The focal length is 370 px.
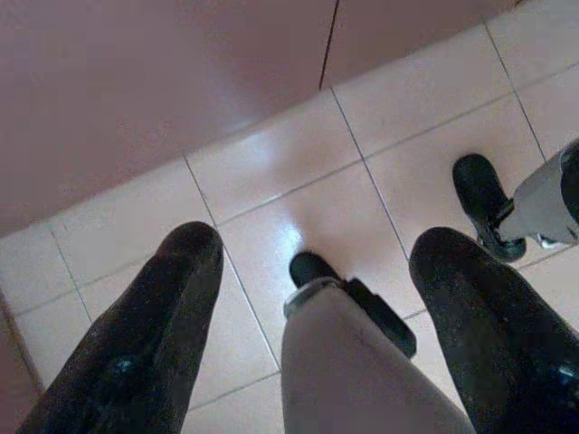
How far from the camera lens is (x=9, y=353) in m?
0.62

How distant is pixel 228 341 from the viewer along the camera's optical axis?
64.9cm

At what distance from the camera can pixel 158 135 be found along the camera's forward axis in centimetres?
50.1

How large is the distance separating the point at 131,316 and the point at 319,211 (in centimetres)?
58.2

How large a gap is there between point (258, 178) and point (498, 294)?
58.5cm

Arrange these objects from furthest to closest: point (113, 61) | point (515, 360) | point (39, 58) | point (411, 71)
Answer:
point (411, 71) → point (113, 61) → point (39, 58) → point (515, 360)

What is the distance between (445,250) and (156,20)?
287 millimetres

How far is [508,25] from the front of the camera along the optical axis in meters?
0.62

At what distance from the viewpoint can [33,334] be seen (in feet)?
2.16

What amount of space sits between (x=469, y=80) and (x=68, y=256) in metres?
0.77

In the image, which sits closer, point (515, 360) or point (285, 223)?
point (515, 360)

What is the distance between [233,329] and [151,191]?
0.29m

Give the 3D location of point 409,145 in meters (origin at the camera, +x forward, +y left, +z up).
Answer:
(0.631, -0.203, 0.119)

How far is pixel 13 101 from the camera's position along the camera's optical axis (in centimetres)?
29.9

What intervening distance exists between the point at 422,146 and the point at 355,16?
0.953 ft

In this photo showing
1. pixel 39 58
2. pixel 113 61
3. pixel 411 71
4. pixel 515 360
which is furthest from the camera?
pixel 411 71

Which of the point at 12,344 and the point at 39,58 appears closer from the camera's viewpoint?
the point at 39,58

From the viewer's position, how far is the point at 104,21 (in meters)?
0.26

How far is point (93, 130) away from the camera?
0.41 meters

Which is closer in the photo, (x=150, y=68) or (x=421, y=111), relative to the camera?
(x=150, y=68)

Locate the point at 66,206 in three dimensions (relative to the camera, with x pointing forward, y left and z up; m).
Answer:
(0.637, 0.398, 0.013)

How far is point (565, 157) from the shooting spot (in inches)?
12.93

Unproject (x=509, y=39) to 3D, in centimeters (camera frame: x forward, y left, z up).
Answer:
(62.0, -37.2, 29.9)
